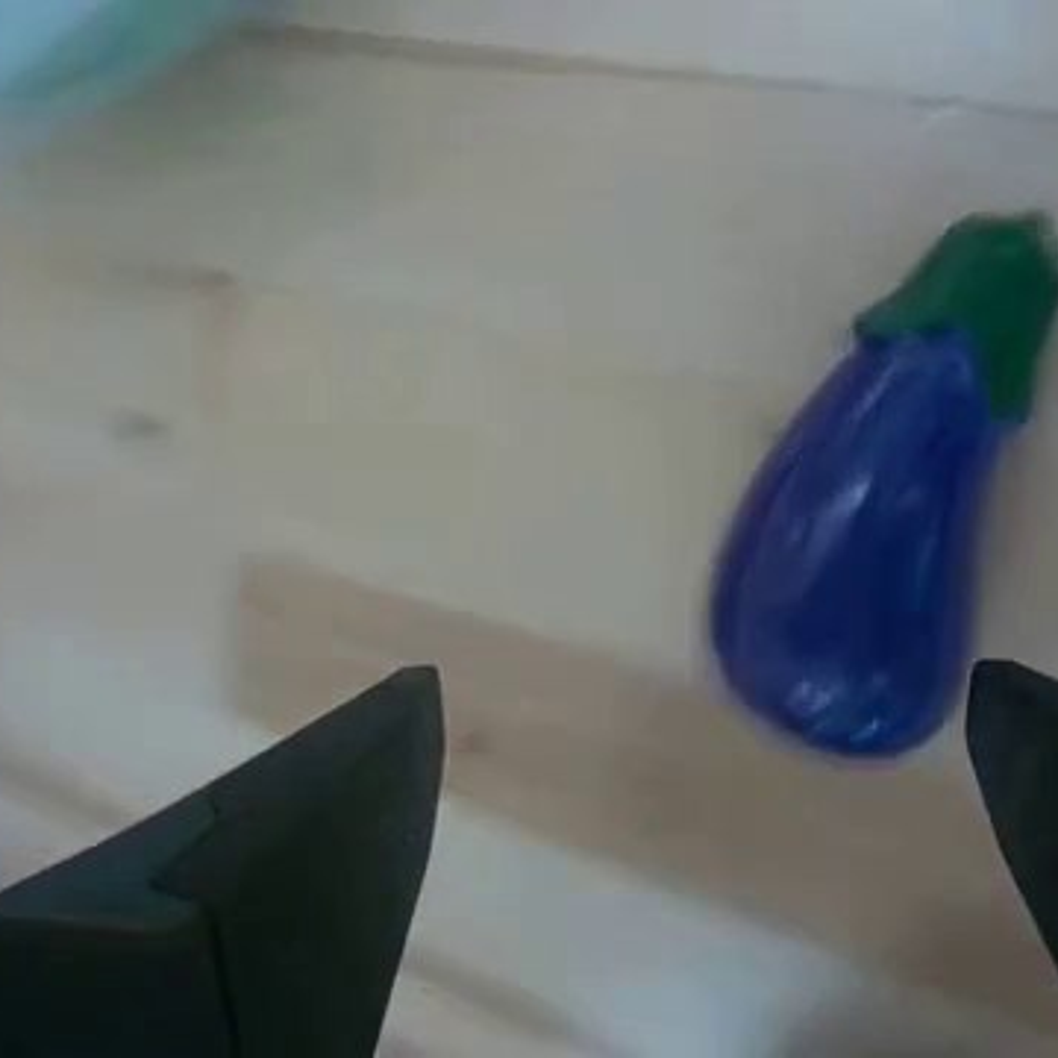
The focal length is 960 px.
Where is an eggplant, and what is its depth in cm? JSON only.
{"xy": [868, 545], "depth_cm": 11.8}
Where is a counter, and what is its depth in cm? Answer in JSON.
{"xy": [409, 265], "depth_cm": 16.5}
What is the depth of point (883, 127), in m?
0.134
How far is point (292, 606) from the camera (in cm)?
18.9
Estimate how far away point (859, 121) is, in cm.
13.5
